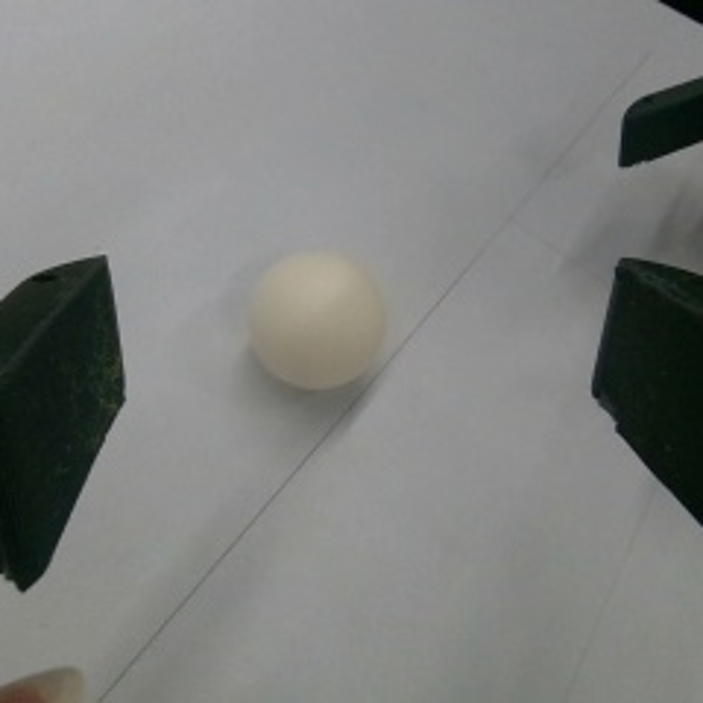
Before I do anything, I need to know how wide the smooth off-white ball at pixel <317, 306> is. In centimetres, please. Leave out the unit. 3.8
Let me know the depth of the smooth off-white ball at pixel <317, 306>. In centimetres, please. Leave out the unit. 16.8
